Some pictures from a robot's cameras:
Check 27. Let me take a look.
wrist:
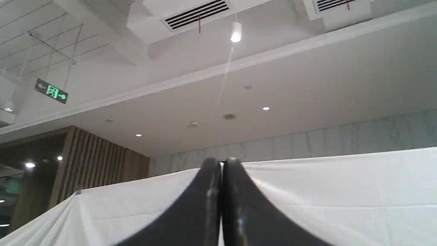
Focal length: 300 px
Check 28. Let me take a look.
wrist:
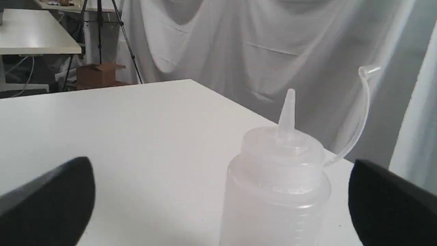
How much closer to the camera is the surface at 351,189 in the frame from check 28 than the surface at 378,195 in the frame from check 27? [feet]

4

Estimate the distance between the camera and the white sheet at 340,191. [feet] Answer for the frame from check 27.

4

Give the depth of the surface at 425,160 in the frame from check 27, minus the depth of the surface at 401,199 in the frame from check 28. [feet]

4

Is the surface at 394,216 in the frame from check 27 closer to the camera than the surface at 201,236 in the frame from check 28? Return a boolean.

False

